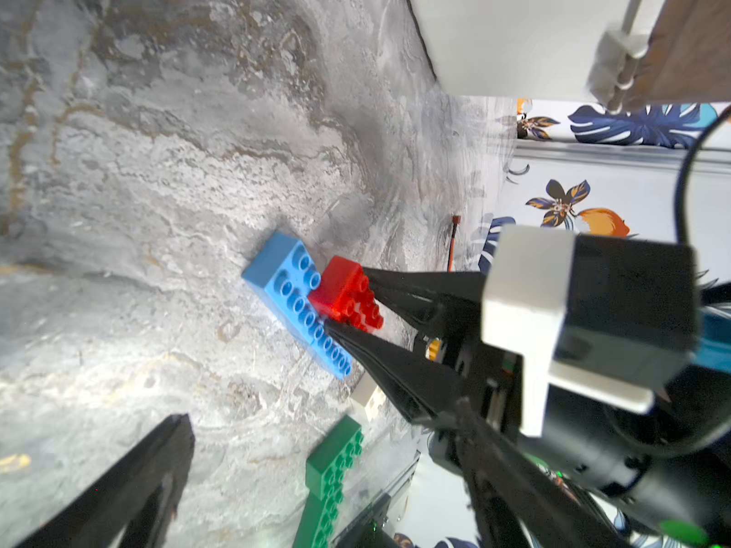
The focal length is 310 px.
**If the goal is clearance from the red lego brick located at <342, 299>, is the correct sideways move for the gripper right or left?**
left

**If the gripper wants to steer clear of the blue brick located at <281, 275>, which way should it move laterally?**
right

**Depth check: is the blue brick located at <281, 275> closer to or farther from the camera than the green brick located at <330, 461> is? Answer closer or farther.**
closer

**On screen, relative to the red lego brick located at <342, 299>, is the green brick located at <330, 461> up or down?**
down

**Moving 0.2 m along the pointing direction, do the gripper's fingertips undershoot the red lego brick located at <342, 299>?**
no

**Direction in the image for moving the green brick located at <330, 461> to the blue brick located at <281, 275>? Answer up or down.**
up

